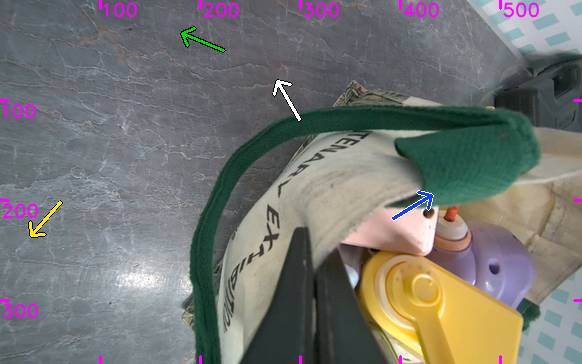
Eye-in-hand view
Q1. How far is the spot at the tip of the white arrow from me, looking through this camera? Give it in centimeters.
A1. Approximately 30.1 cm.

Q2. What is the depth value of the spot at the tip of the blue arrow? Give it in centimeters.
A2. Approximately 7.9 cm.

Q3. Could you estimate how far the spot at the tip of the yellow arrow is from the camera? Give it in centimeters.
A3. Approximately 21.5 cm.

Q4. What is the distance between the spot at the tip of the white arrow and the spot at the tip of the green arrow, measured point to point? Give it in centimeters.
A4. Approximately 11.6 cm.

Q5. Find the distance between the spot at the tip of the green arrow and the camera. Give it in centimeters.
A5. Approximately 26.0 cm.

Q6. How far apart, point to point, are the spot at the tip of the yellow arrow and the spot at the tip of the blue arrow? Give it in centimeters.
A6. Approximately 32.5 cm.

